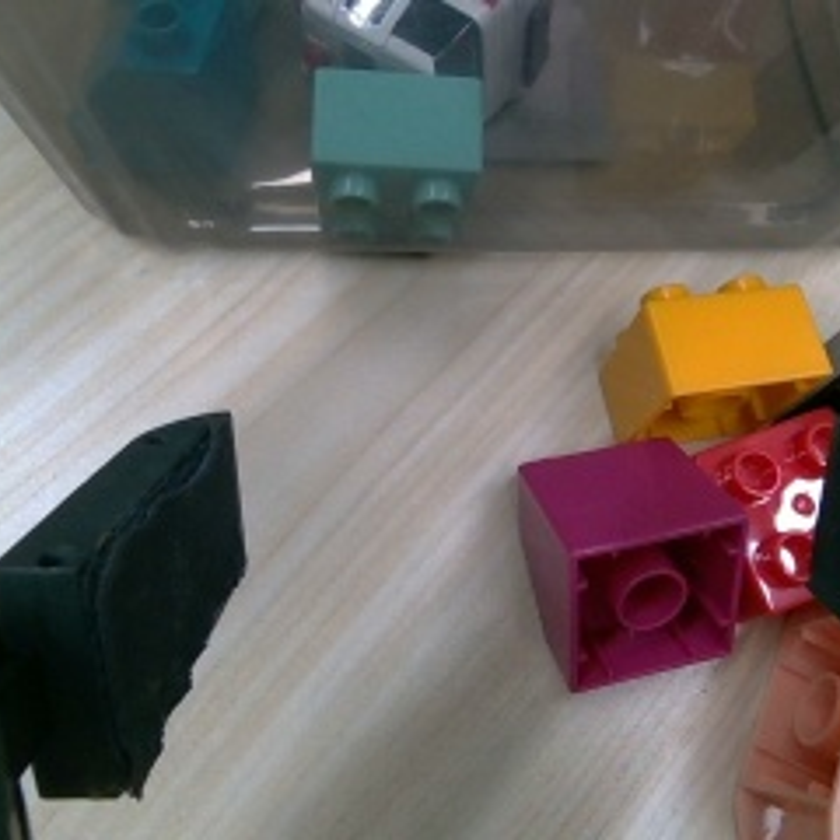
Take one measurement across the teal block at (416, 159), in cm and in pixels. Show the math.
Physical size ≈ 3.0 cm
Opposite edges: (314, 152), (481, 165)
Size in the image = √((481 − 314)² + (165 − 152)²) = 168 px
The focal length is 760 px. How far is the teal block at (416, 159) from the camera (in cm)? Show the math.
Depth = focal length × physical size ÷ size in the image = 760 × 3.0 ÷ 168 = 13.6 cm
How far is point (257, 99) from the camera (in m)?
0.12
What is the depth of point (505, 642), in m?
0.15
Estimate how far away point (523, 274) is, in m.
0.17
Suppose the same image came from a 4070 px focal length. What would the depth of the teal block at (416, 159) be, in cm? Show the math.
Depth = focal length × physical size ÷ size in the image = 4070 × 3.0 ÷ 168 = 72.7 cm
